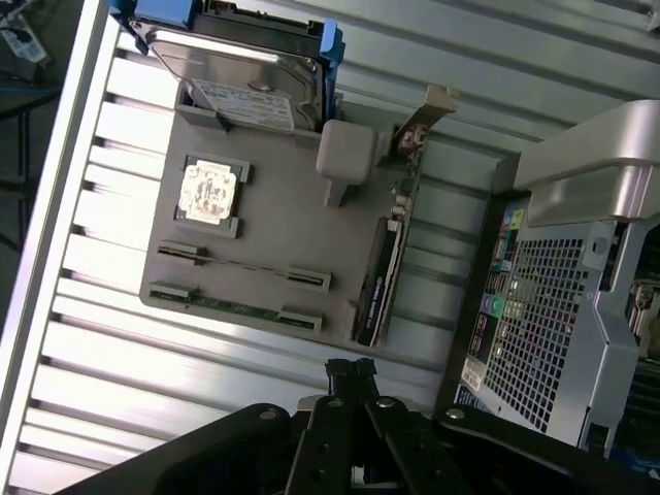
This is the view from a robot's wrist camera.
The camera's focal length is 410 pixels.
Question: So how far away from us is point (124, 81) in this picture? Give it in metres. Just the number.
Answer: 0.353

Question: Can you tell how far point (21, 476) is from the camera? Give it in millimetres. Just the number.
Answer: 358

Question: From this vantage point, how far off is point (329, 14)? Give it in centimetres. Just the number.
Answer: 35.5

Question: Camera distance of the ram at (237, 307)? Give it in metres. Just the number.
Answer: 0.338

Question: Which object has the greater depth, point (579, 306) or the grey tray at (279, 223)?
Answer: grey tray at (279, 223)

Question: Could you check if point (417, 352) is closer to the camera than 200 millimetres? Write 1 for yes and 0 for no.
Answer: 0

